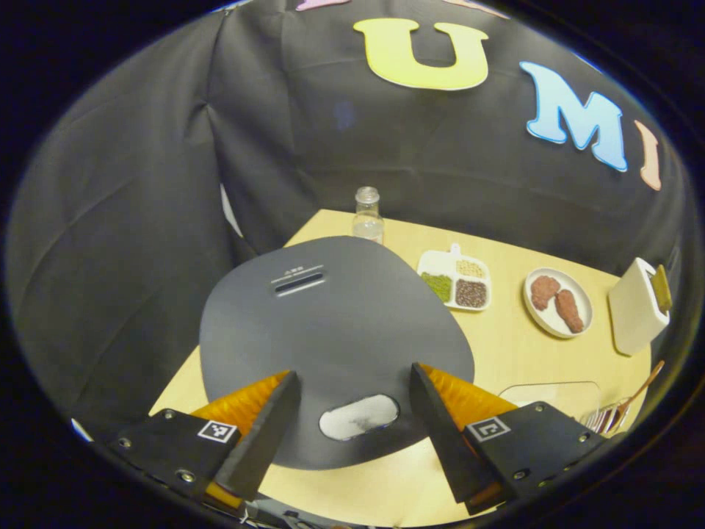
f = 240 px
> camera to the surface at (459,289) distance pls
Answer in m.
0.466 metres.
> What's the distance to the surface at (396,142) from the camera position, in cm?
Close to 54.0 centimetres.
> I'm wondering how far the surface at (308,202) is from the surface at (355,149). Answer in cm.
~28.2 centimetres
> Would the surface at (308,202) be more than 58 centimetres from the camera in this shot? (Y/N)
Y
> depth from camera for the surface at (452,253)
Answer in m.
It's roughly 0.560 metres from the lens.
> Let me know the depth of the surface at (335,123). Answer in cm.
The depth is 54.7 centimetres.
